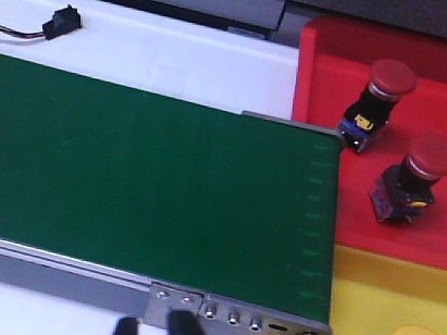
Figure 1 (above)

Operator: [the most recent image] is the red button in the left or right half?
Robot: right
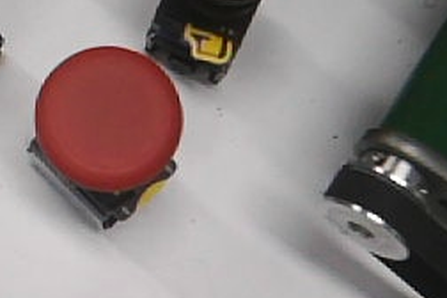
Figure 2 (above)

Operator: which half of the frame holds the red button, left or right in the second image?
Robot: left
